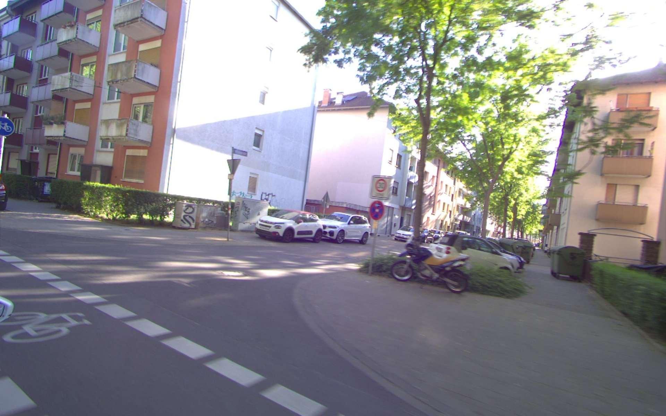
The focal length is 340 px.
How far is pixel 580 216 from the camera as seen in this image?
2259 centimetres

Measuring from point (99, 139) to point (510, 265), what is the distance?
22.6m

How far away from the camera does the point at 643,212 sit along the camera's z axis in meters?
20.4

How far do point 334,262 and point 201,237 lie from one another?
17.4ft

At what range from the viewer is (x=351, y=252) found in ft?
54.3

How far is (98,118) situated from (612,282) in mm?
25056

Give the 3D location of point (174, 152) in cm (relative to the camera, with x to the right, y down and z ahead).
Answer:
(-803, -313, 1718)

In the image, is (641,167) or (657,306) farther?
(641,167)

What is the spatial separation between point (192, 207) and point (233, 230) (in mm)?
2889

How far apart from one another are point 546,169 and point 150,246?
11018mm

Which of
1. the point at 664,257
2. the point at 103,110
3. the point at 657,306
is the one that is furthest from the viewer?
the point at 103,110

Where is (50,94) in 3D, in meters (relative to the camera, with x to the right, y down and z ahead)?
(-18.39, -7.62, 22.13)

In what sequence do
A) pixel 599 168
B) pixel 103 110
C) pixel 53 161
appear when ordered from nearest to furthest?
pixel 103 110 < pixel 599 168 < pixel 53 161

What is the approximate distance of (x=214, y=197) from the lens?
64.1 ft

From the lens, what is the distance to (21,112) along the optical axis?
89.8 ft

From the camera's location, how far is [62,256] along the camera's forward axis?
6.89 meters

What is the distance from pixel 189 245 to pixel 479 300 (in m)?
8.62

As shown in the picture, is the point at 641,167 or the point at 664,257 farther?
the point at 641,167

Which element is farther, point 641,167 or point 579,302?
point 641,167

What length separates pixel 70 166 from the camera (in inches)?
862

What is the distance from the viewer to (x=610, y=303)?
379 inches

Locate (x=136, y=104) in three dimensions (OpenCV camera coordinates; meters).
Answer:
(-10.56, -5.80, 18.28)

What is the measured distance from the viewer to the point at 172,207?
1440 cm
